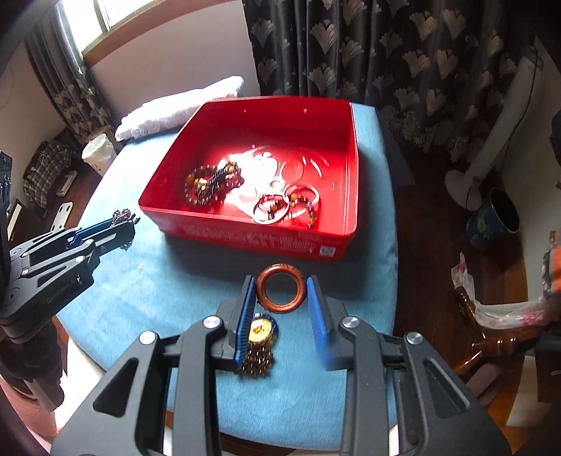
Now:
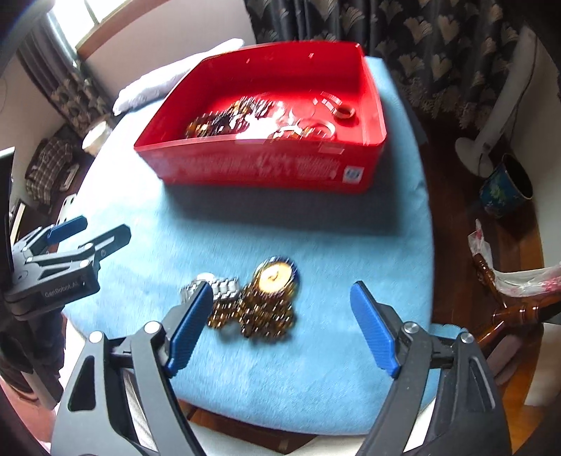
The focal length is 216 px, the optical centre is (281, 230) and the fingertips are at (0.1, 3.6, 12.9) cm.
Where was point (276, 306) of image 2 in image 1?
[258, 351]
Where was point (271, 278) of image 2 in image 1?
[256, 330]
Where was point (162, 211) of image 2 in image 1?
[164, 260]
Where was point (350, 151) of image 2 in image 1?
[325, 238]
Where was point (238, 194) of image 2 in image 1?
[231, 255]
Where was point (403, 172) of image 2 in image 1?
[377, 237]
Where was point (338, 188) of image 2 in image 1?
[316, 258]
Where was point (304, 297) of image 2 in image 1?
[281, 347]
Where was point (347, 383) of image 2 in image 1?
[312, 411]
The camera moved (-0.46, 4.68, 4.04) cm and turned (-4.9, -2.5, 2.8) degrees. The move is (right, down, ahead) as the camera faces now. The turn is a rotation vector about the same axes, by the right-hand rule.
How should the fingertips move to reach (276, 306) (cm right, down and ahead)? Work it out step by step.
Same point in image 1: (258, 351)
Lens distortion: too large to triangulate
Estimated depth ~ 15.8 cm
Right of the camera ~ -0.4 cm
Down from the camera ~ 5.8 cm
From the fingertips = (right, down, depth) - fingertips = (-0.4, 5.8, 15.8) - (0.1, 3.6, 12.9) = (-0.5, 2.2, 2.9) cm
If I closed now, would that point be between the fingertips? no
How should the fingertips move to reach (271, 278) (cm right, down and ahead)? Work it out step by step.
Same point in image 1: (256, 330)
Lens distortion: too large to triangulate
Estimated depth ~ 16.8 cm
Right of the camera = (x - centre x) * depth / focal length = (271 - 281) * 16.8 / 216 = -0.8 cm
Down from the camera = (y - centre y) * depth / focal length = (278 - 230) * 16.8 / 216 = 3.7 cm
From the fingertips = (right, down, depth) - fingertips = (-0.8, 3.7, 16.8) - (0.1, 3.6, 12.9) = (-0.9, 0.1, 3.9) cm
If I closed now, would that point be between the fingertips? no
